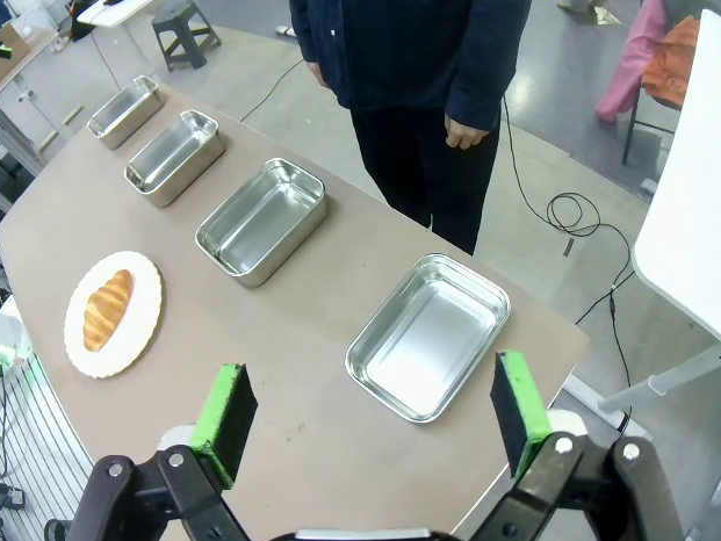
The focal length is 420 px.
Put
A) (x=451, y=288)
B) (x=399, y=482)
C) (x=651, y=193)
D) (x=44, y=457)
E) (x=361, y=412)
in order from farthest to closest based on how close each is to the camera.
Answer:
(x=651, y=193) → (x=44, y=457) → (x=451, y=288) → (x=361, y=412) → (x=399, y=482)

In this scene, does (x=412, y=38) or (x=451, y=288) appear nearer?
(x=451, y=288)

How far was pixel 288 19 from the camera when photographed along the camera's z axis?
256.5 centimetres

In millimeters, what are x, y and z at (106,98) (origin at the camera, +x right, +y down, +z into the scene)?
(-1846, -1263, 2486)

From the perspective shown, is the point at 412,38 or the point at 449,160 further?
the point at 449,160

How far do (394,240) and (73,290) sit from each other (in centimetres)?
58.6

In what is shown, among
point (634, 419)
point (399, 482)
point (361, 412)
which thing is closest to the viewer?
point (399, 482)

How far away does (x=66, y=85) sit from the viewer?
2.814 m

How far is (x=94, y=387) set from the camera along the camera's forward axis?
1.816 ft

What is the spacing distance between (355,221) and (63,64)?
440.7 cm

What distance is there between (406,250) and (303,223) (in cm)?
14.6

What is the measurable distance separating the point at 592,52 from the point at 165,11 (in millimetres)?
2662

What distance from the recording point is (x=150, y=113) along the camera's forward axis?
0.828 m

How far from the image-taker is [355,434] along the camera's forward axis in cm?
46.4

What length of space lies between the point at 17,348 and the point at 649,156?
239.7 centimetres

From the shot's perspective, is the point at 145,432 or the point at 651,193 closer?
the point at 145,432

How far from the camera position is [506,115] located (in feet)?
5.819

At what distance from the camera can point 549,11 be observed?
82.79 inches

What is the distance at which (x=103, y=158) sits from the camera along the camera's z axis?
806mm

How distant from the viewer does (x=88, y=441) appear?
51.4 cm

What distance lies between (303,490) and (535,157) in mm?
1633

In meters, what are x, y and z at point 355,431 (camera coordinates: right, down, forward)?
(-0.005, 0.188, 0.467)

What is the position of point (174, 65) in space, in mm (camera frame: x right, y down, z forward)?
(-1331, -1478, 2569)
